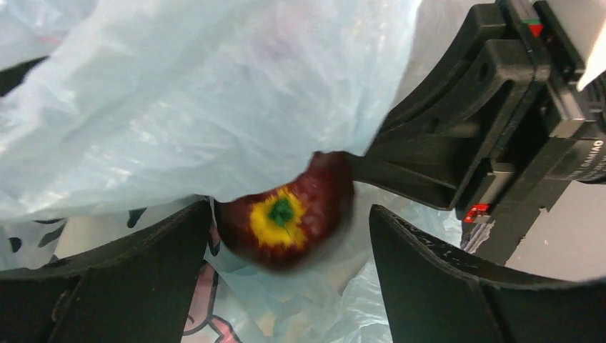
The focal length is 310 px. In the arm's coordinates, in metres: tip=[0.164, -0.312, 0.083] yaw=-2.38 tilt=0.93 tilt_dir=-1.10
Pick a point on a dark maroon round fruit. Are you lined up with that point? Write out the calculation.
Dark maroon round fruit: at (286, 218)
Where the gripper would land if lowered vertically: (289, 209)
Gap right in the image ≈ -0.003 m
Gap up in the image ≈ -0.003 m
Image right, in the arm's axes = (cos(yaw), sin(yaw)) = (cos(-2.38), sin(-2.38)) = (-0.724, -0.690)
Image up, in the arm's axes = (-sin(yaw), cos(yaw)) = (0.690, -0.724)
Move = gap right × image right + gap up × image up = -0.003 × (-0.724, -0.690) + (-0.003) × (0.690, -0.724) = (0.000, 0.004) m
Target = tip + move = (0.164, -0.312) + (0.000, 0.004) = (0.164, -0.308) m
Distance to move = √(0.000² + 0.004²) = 0.004 m
Lined up (within 0.02 m)? 0.004 < 0.02, so yes
